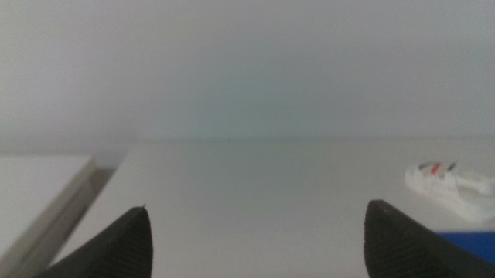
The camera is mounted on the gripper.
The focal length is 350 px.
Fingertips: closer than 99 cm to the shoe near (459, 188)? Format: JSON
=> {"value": true}
